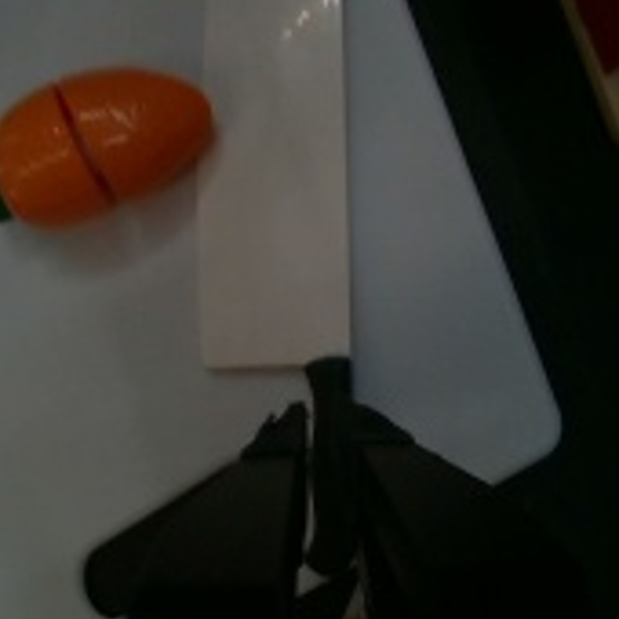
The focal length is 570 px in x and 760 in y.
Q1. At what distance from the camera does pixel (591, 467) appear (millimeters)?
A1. 197 mm

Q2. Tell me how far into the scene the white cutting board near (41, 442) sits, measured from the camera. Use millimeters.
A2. 211 mm

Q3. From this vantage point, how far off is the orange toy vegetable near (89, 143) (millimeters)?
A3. 189 mm

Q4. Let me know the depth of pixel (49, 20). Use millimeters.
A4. 225 mm

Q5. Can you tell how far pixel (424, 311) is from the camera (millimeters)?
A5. 200 mm

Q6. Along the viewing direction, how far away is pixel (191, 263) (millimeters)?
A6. 210 mm

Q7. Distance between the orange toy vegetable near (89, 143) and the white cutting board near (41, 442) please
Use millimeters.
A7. 87 mm

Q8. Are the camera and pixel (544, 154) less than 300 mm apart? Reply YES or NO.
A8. YES

